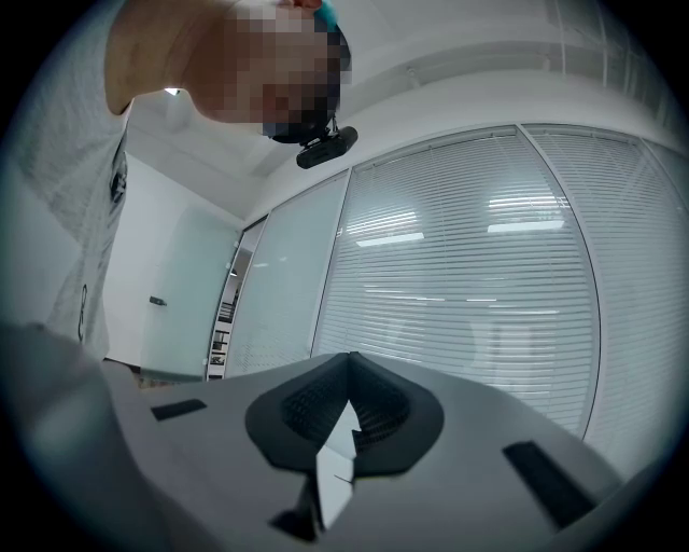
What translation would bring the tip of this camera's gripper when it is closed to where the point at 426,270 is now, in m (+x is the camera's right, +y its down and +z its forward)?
(0.301, -0.069, 0.447)

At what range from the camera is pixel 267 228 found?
1.486m

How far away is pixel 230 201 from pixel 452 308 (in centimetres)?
285.9

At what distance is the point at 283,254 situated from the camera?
3.712ft

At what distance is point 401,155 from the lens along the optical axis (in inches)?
33.36

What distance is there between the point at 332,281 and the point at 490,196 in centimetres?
78.7

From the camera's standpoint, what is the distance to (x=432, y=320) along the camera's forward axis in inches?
19.11

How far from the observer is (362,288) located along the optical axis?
0.683m

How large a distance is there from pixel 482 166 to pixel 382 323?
2.727ft

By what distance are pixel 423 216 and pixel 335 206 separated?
56.6cm

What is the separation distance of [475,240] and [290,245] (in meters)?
1.075

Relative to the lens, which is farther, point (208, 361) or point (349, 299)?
point (208, 361)

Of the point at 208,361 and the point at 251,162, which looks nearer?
the point at 208,361

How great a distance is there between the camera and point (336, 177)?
44.05 inches

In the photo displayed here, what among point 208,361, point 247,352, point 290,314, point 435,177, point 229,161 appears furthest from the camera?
point 229,161

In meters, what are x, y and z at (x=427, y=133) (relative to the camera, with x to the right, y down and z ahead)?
(0.506, -0.868, 0.749)

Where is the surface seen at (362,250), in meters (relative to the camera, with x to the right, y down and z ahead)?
(0.078, -0.111, 0.753)

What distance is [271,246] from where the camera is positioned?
128.8 cm

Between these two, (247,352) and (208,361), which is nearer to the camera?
(247,352)

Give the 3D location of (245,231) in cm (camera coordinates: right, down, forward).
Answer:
(-143.1, -62.0, 208.7)

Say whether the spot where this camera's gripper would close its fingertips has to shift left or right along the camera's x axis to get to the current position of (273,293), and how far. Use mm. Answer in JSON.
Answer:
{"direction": "left", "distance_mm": 476}

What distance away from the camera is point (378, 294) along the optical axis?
63.0cm

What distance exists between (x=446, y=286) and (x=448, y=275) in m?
0.039

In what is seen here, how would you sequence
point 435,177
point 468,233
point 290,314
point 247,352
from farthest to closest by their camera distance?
1. point 247,352
2. point 290,314
3. point 435,177
4. point 468,233

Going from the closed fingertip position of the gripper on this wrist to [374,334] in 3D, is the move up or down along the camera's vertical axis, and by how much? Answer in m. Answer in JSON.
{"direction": "down", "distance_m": 0.173}

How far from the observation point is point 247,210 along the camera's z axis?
2.216 meters

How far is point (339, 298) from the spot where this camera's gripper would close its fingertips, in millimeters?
628
